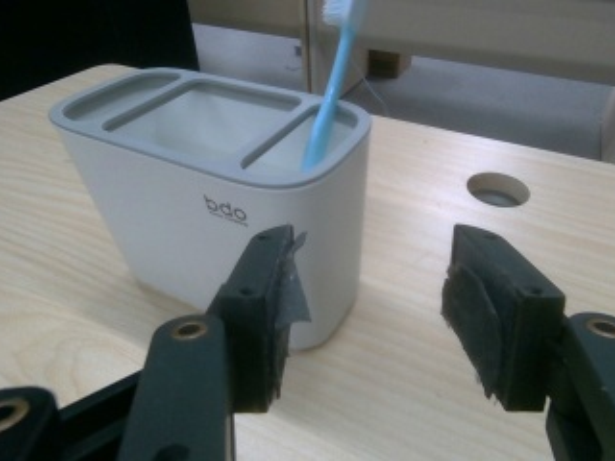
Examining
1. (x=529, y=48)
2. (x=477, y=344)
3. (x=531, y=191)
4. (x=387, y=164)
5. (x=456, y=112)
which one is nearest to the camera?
(x=477, y=344)

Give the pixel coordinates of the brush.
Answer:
[331,87]

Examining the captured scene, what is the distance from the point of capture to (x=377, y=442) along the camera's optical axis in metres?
0.19

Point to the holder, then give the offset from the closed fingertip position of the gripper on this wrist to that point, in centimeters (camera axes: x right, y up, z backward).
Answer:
(168, 206), offset (-7.8, 1.7, -7.9)

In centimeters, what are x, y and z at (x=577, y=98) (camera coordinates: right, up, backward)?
(135.9, 66.4, -200.3)

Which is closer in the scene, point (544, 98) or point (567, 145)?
point (567, 145)

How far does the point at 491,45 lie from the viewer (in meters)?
1.38

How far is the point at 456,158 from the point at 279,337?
32.7 centimetres

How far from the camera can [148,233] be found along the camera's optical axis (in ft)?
0.73

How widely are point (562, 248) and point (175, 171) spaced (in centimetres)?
25.2

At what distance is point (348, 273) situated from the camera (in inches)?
8.50

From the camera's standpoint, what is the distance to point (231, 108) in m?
0.23

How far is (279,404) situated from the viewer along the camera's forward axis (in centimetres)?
20.6

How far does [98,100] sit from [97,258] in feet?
0.38

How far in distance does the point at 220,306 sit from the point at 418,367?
0.557 feet

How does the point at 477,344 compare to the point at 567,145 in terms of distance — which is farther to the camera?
the point at 567,145

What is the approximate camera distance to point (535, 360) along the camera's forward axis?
0.233 ft

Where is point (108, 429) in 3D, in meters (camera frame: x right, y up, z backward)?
(-0.029, -0.030, -0.064)

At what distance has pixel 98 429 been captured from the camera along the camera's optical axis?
64 millimetres
